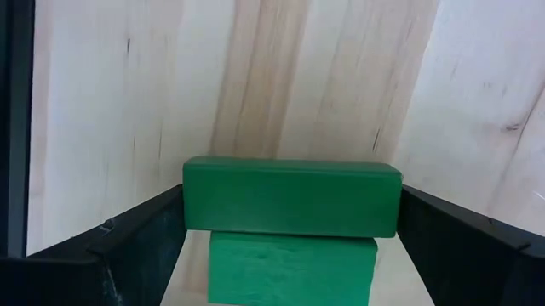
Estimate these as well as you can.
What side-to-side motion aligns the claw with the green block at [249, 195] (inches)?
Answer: 0.7 in left
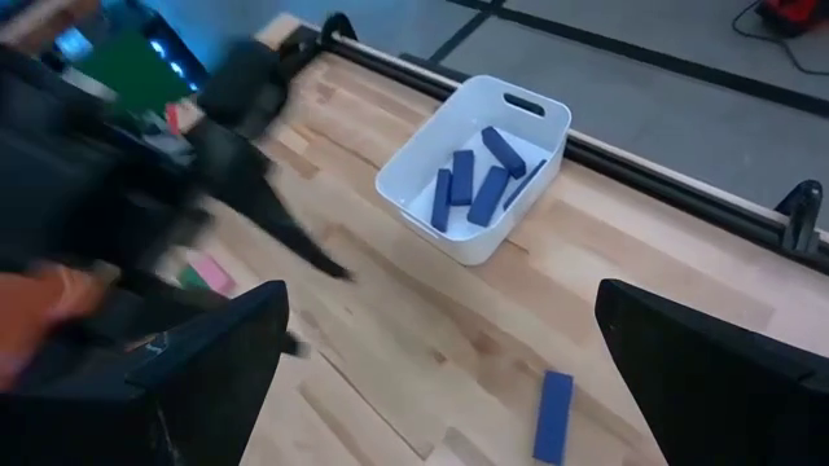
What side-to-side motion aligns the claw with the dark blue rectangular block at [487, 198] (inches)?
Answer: 3.0 in right
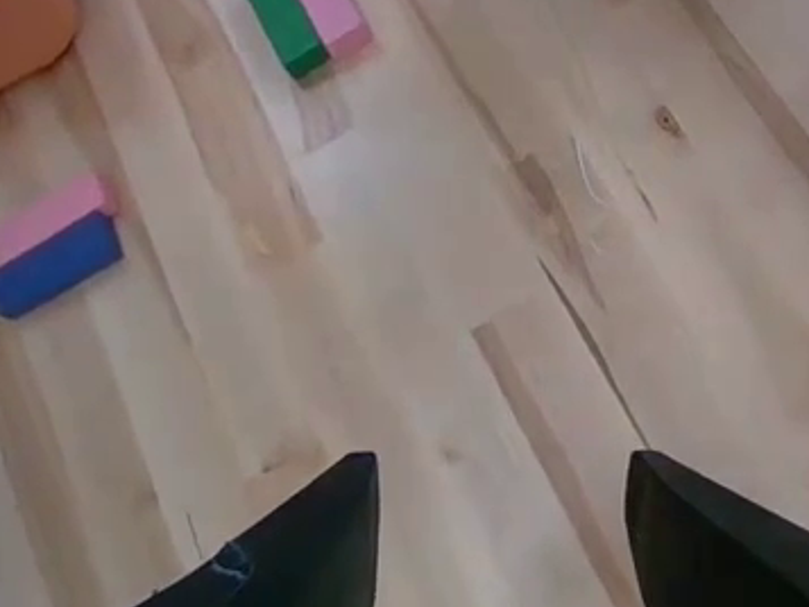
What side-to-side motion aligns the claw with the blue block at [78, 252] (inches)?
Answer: 8.3 in left
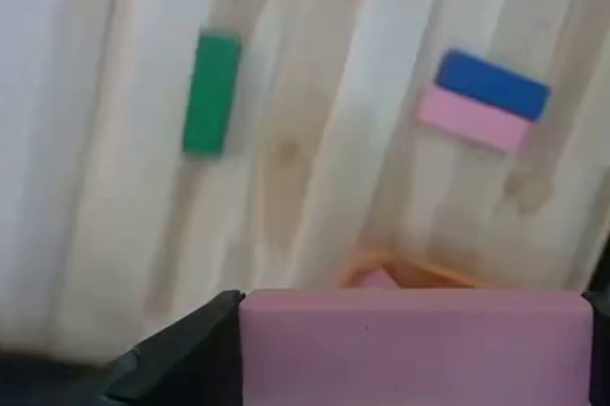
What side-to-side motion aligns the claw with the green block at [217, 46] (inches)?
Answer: 4.1 in left
